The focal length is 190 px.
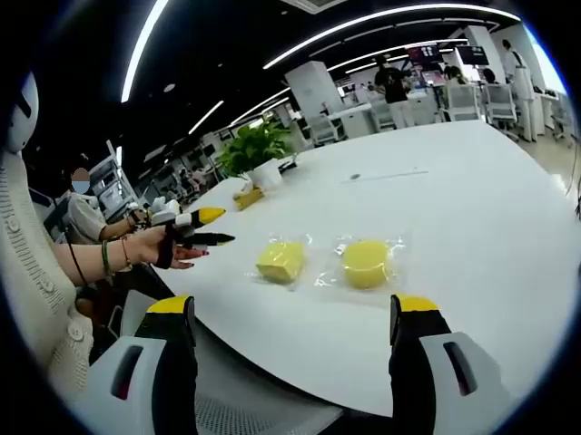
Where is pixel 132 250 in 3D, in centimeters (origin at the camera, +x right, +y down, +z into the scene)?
(-31.0, 7.0, 27.5)

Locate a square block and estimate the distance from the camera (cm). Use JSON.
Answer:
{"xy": [280, 260], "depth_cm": 36.1}

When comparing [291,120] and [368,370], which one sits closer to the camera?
[368,370]

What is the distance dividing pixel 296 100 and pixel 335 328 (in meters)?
5.606

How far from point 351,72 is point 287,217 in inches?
244.16

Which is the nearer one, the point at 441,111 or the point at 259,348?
the point at 259,348

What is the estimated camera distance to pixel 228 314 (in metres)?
0.344

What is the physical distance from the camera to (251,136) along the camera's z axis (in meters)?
0.785

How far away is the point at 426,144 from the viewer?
59.6 centimetres

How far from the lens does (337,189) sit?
1.987 feet

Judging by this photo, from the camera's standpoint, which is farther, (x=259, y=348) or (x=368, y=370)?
(x=259, y=348)

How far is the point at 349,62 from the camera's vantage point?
4.351m

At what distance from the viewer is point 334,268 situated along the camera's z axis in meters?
0.338

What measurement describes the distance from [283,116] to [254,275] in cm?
539.1

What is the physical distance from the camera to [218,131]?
15.954 feet

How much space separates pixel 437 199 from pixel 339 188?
0.317m

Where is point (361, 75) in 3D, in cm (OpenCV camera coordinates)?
(218.0, -433.3, 450.1)

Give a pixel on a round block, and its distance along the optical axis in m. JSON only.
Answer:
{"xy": [365, 264], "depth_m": 0.268}

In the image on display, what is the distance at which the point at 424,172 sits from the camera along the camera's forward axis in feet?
1.483
